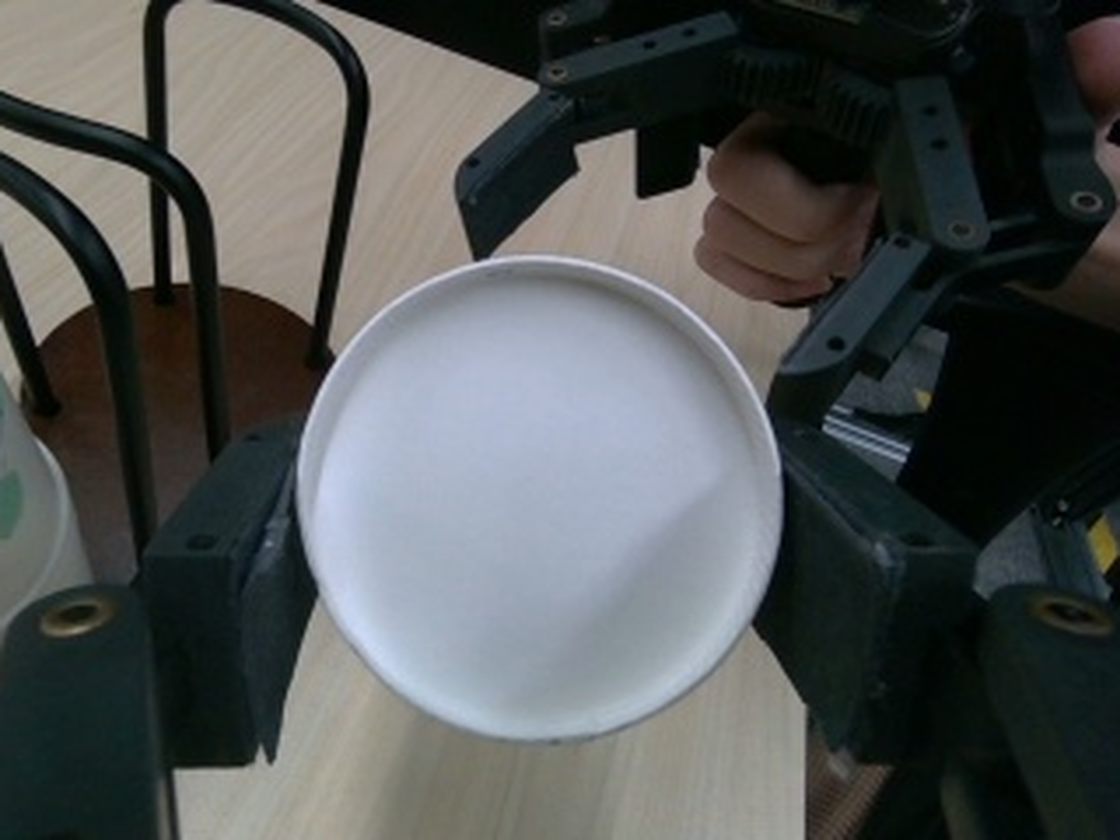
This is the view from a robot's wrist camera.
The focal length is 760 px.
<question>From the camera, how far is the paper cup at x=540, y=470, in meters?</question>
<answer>0.083 meters</answer>
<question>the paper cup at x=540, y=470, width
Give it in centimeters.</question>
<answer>5.1 centimeters</answer>
